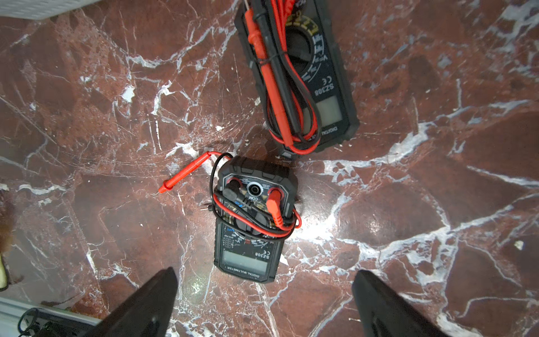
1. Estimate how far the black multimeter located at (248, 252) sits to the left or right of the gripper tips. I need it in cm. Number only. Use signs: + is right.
-1.6
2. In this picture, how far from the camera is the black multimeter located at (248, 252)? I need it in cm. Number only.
18.0
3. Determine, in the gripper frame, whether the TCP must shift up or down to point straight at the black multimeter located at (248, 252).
down
